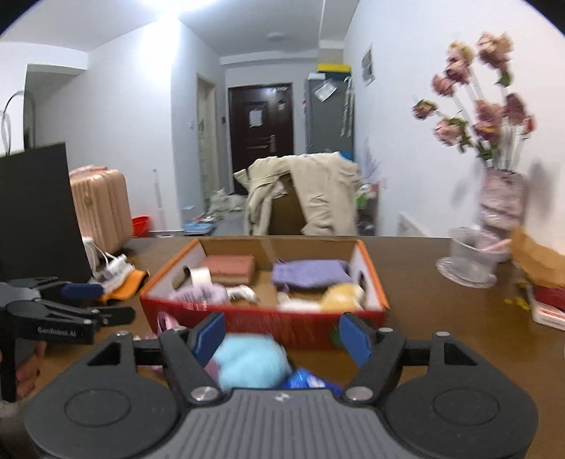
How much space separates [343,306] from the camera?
0.318 metres

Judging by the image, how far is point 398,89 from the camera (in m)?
1.255

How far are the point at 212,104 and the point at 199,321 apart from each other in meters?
4.162

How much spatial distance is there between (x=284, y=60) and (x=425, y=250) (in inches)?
178.90

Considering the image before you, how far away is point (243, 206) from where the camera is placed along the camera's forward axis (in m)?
3.895

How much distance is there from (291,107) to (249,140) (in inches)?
37.34

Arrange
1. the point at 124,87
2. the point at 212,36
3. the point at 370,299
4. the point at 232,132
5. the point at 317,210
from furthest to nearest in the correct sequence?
the point at 232,132 > the point at 212,36 > the point at 124,87 > the point at 317,210 > the point at 370,299

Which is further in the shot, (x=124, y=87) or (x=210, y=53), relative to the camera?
(x=210, y=53)

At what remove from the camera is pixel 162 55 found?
1.991m

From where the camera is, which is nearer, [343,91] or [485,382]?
[485,382]

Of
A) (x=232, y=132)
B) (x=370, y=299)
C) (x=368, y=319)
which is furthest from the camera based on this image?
(x=232, y=132)

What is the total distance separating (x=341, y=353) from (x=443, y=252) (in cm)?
44.4

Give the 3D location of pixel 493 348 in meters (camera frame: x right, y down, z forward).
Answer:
(0.310, 0.139, 0.276)

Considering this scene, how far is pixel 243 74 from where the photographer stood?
3.812 m

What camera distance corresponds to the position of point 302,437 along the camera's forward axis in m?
0.042

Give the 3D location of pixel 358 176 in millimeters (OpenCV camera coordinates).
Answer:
(333, -347, 1101)

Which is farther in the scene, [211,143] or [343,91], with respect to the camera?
[211,143]

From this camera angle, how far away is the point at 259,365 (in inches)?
10.20

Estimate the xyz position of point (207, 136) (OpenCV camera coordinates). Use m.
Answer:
(-1.182, -1.820, 3.646)

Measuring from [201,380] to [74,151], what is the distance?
12.570 ft

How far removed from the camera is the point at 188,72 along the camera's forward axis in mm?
2499

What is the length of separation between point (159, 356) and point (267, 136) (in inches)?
187.58

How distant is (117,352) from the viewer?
73 millimetres
